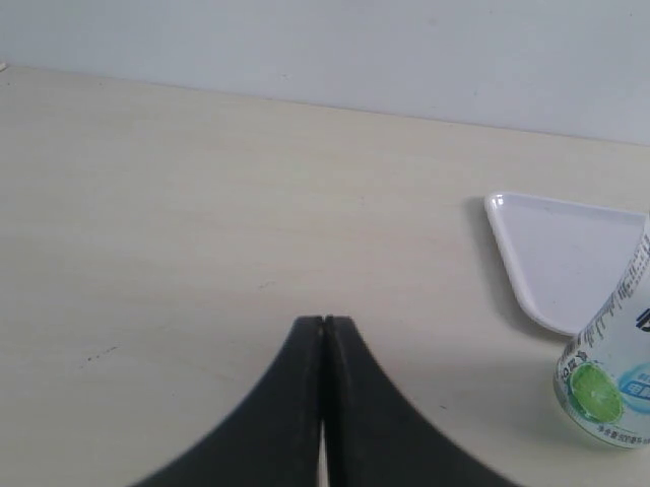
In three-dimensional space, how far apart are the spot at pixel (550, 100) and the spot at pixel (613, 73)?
Straight line: 0.077 metres.
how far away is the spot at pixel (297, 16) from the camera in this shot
The camera is 0.603 metres from the spot at pixel (297, 16).
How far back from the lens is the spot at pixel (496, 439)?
The camera is 0.300 metres from the spot at pixel (496, 439).
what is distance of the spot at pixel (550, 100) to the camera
Somewhere near 0.664 metres.
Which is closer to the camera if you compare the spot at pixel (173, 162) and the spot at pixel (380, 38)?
Looks like the spot at pixel (173, 162).
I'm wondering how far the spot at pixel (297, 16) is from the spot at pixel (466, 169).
About 0.272 metres, straight-line.
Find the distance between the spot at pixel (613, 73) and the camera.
Maybe 0.637 metres.
